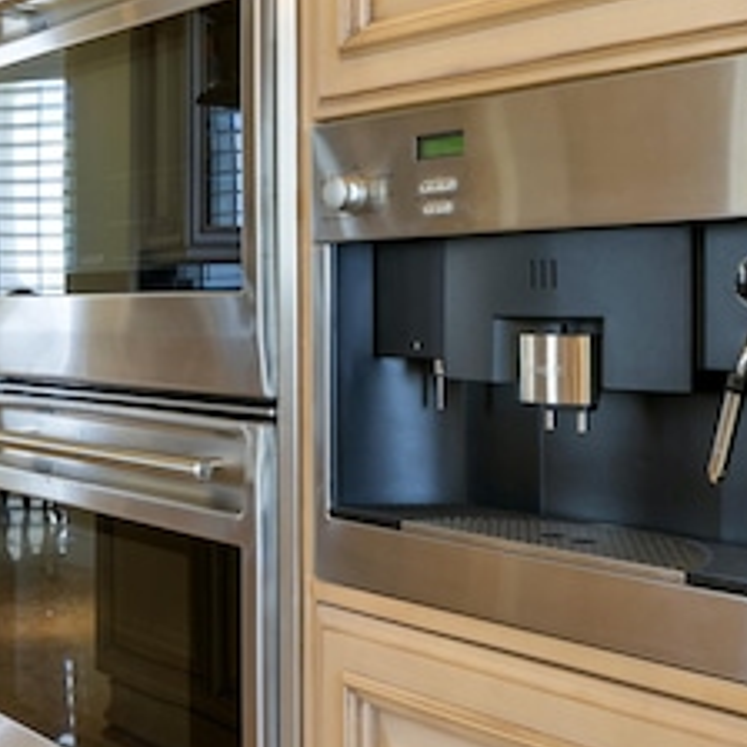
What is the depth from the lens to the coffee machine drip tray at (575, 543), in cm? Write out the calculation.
Opposite edges: (407, 518), (688, 572)
Real size parallel to the image plane ~ 21.7 cm
Size in pixels = sqrt((688 - 407)**2 + (572 - 518)**2) = 286 px
Focal length ~ 1400 px
Depth = focal length * real size / size in pixels = 1400 * 21.7 / 286 = 106.2 cm
